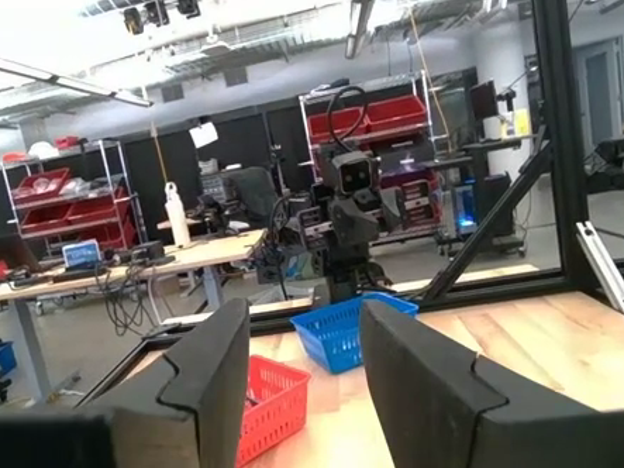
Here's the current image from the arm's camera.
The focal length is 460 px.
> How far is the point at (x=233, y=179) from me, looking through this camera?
3.00m
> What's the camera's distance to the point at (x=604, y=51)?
4.15m
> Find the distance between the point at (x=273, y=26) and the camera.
4.21m
